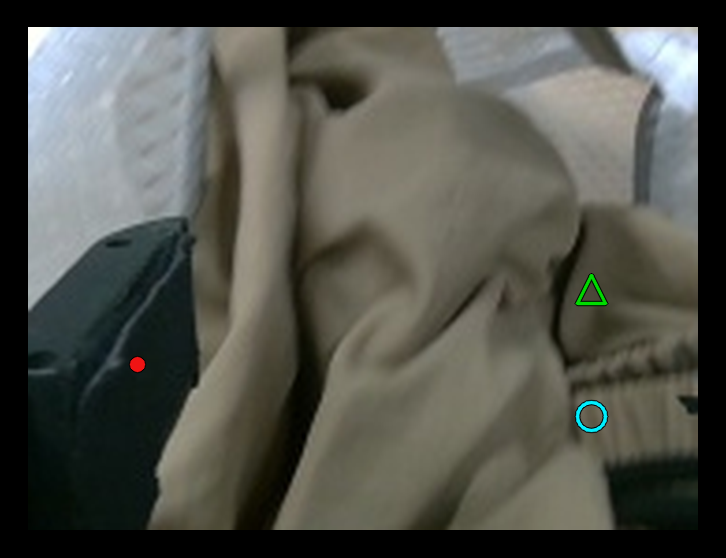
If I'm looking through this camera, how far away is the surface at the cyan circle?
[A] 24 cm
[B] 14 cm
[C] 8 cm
[A]
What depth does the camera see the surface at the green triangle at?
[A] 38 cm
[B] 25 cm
[B]
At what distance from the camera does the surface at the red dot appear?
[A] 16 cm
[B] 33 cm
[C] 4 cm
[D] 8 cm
[D]
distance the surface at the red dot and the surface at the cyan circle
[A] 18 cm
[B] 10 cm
[A]
